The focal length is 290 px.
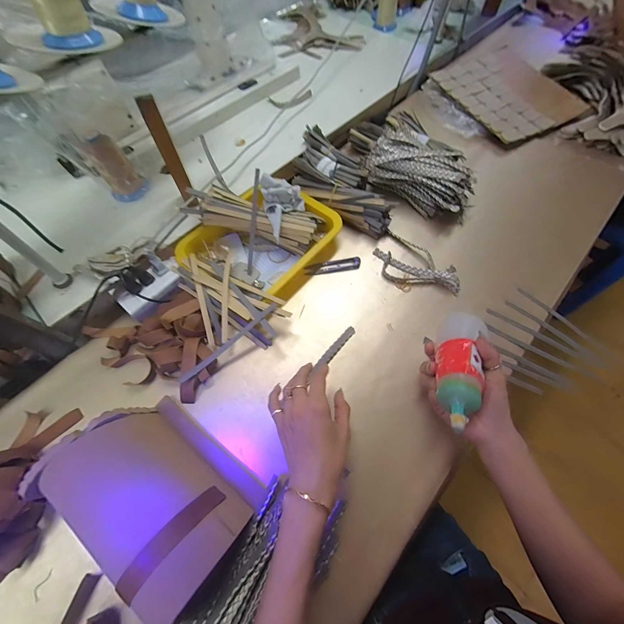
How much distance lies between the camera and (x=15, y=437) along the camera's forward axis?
0.383 meters

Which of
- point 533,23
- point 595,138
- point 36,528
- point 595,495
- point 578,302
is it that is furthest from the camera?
point 578,302

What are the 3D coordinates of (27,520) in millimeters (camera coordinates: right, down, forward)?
(-335, 246, 337)

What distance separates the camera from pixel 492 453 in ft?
1.082

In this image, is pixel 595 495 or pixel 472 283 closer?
pixel 472 283

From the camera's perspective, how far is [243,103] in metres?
0.666

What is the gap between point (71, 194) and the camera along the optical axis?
550 mm

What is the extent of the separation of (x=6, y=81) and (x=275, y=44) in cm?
72.6

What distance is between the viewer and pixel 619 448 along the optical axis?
1074 mm

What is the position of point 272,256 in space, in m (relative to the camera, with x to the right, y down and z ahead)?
(-0.072, -0.102, 0.526)

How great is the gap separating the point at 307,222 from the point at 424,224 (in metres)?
0.233

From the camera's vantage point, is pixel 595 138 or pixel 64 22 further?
pixel 595 138

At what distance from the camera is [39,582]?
327 mm

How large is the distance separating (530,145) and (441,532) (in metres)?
0.793

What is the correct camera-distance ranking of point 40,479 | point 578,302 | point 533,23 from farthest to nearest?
point 578,302 > point 533,23 > point 40,479

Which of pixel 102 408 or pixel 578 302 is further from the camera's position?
pixel 578 302

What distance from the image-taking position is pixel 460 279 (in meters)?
0.484

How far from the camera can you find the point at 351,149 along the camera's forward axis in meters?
0.655

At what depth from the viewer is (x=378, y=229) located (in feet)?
1.698

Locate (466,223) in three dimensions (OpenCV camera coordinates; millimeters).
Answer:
(299, -171, 553)

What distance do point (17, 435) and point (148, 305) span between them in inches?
9.20

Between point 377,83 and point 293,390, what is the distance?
2.533ft

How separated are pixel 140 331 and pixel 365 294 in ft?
1.179
